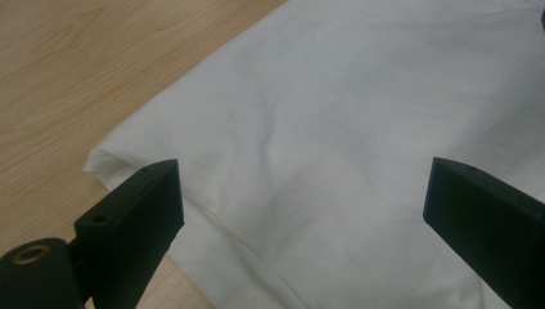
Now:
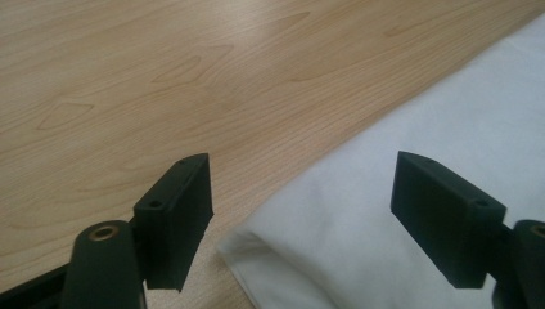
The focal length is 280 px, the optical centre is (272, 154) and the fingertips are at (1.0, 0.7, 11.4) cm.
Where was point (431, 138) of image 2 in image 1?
[266, 53]
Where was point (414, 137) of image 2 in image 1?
[249, 55]
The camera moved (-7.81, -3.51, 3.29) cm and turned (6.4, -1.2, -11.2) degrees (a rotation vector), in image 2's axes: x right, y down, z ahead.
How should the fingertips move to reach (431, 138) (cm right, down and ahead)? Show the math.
In image 1: (266, 53)
Lens distortion: small
With the camera's turn undone = (266, 53) rotated by (-6.4, 1.2, 11.2) degrees = (288, 88)
Disparity in x = 288 - 431 = -143 px
Pixels from centre = 288 - 272 = 16 px
Depth = (focal length * move right - pixels from centre * move ahead) / disparity = (280 * (-7.81) - 16 * 3.29) / (-143) = (-2186.8 - 52.64) / (-143) = -2239.44 / (-143) = 15.7 cm
Right of the camera = (x - centre x) * depth / focal length = (431 - 272) * 15.7 / 280 = 8.9 cm
Down from the camera = (y - centre y) * depth / focal length = (138 - 154) * 15.7 / 280 = -0.9 cm
From the fingertips = (right, down, depth) - fingertips = (8.9, -0.9, 15.7) - (1.0, 0.7, 11.4) = (7.9, -1.6, 4.3) cm
Would the fingertips close on that exact spot? no
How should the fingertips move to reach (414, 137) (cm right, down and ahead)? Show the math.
In image 1: (249, 55)
Lens distortion: small
With the camera's turn undone = (249, 55) rotated by (-6.4, 1.2, 11.2) degrees = (272, 87)
Disparity in x = 272 - 414 = -142 px
Pixels from centre = 272 - 272 = 0 px
Depth = (focal length * move right - pixels from centre * move ahead) / disparity = (280 * (-7.81) - 0 * 3.29) / (-142) = (-2186.8 - 0) / (-142) = -2186.8 / (-142) = 15.4 cm
Right of the camera = (x - centre x) * depth / focal length = (414 - 272) * 15.4 / 280 = 7.8 cm
Down from the camera = (y - centre y) * depth / focal length = (137 - 154) * 15.4 / 280 = -0.9 cm
From the fingertips = (right, down, depth) - fingertips = (7.8, -0.9, 15.4) - (1.0, 0.7, 11.4) = (6.8, -1.6, 4.0) cm
Would the fingertips close on that exact spot? no
